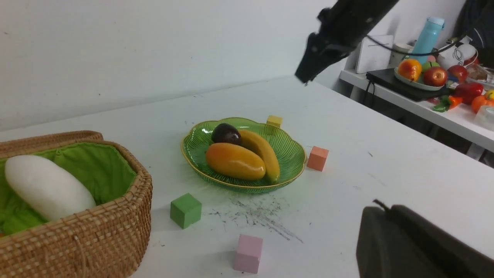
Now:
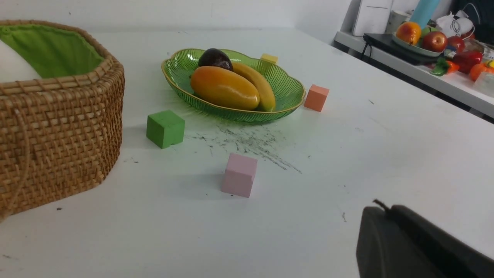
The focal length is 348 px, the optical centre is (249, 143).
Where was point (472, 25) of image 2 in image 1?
[475, 50]
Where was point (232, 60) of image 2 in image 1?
[241, 129]
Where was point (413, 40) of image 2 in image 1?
[414, 76]
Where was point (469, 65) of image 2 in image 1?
[470, 97]
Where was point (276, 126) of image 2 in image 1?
[281, 193]
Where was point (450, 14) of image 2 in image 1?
[452, 43]
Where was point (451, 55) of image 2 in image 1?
[453, 87]
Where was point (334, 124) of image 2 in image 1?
[334, 182]
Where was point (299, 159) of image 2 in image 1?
[302, 225]
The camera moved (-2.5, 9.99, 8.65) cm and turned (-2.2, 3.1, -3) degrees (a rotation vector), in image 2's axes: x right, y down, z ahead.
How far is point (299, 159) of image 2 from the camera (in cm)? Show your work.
In image 1: (302, 225)
Lens distortion: small
Corrected for the turn = (302, 225) rotated by (2.2, -3.1, 3) degrees = (279, 213)
Disparity in y = 213 - 159 = 54 px
Pixels from centre = 213 - 143 = 70 px
Depth = (focal length × move down - pixels from centre × move ahead) / disparity = (348 × 9.99 - 70 × 8.65) / 54 = (3476.52 - 605.5) / 54 = 2871.02 / 54 = 53.2 cm
